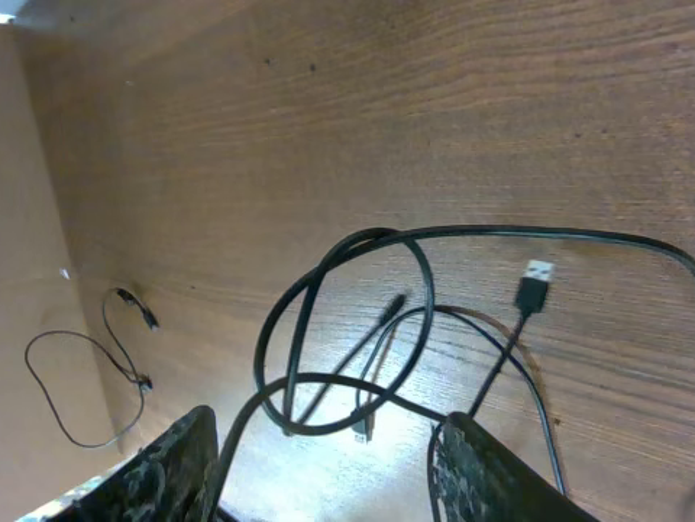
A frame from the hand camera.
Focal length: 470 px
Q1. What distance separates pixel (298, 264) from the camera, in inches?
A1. 16.0

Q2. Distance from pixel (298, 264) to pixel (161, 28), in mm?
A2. 282

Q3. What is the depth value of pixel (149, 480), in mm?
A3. 63

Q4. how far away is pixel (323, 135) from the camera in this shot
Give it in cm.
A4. 35.1

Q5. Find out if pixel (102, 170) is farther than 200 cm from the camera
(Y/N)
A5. N

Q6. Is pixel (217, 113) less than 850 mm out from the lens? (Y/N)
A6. Y

